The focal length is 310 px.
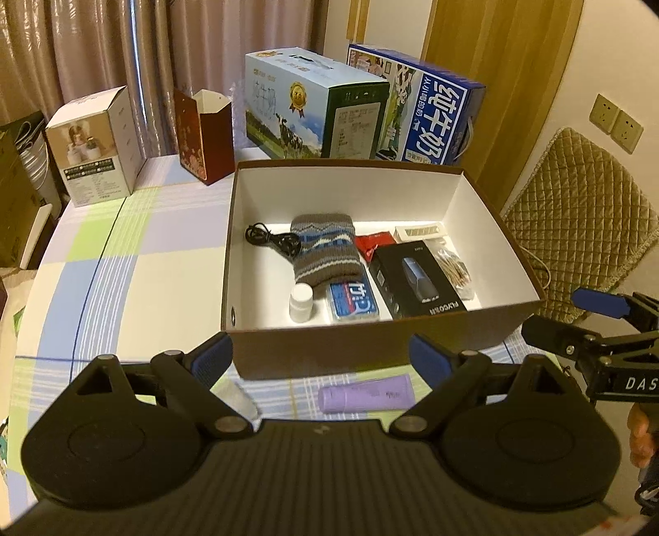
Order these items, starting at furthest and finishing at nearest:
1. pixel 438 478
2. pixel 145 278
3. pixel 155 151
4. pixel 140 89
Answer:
1. pixel 155 151
2. pixel 140 89
3. pixel 145 278
4. pixel 438 478

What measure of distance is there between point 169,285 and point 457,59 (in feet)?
2.339

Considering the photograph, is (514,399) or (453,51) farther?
(453,51)

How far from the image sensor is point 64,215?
436mm

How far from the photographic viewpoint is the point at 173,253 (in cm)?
41.6

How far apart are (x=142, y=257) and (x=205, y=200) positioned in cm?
15.2

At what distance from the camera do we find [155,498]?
0.113 ft

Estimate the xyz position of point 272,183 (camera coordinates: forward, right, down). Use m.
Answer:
(0.409, -0.069, -0.108)

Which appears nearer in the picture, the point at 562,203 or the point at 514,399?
the point at 514,399

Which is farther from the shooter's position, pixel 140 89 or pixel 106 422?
pixel 140 89

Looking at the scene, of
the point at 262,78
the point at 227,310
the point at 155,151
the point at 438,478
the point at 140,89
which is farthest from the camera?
the point at 155,151

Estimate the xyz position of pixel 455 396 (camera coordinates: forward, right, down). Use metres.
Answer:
(0.069, 0.035, 0.035)

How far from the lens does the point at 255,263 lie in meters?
0.418

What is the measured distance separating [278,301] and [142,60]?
1.251 meters

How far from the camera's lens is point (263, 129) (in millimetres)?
565

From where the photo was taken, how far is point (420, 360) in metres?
0.123

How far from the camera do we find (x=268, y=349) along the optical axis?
0.828ft

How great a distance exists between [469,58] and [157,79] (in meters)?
1.210

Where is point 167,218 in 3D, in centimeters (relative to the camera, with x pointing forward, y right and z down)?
(46.0, -25.7, -7.1)

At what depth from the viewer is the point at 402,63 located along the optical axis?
468 mm

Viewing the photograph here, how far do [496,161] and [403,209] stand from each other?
0.555 m

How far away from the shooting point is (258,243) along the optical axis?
0.434m

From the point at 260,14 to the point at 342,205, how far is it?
3.664ft
